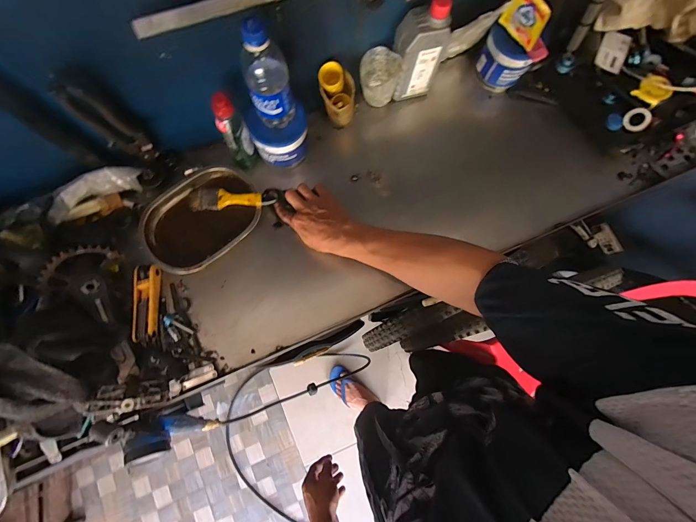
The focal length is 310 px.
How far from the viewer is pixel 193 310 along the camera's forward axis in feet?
1.85

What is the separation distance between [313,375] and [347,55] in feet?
3.79

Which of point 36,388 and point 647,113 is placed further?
point 647,113

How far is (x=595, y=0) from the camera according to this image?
535 millimetres

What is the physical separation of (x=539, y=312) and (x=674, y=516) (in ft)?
0.48

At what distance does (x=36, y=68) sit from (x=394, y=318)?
0.78 m

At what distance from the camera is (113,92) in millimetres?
447

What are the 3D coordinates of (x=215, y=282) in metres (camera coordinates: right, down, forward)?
(-0.243, 0.039, 0.573)

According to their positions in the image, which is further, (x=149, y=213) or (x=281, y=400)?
(x=281, y=400)

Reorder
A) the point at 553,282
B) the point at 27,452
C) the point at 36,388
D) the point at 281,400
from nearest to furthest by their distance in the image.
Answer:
1. the point at 553,282
2. the point at 36,388
3. the point at 27,452
4. the point at 281,400

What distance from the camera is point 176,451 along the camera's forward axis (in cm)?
125.9

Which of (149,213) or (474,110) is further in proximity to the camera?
(474,110)

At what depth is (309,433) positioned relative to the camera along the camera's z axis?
4.230 feet

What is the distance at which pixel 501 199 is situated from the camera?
635 millimetres

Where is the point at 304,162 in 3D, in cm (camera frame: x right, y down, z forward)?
(-9.0, -20.3, 64.6)

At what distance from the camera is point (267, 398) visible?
1317mm

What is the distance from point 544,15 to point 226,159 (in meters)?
0.66

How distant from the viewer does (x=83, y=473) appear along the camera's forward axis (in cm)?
123.6

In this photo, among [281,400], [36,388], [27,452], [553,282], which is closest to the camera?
[553,282]

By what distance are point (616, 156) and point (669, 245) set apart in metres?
0.59

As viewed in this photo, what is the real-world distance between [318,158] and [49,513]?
1.61 meters

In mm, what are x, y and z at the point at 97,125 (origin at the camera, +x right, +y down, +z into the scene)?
(-362, -195, 450)

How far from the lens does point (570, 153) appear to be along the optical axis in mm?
601
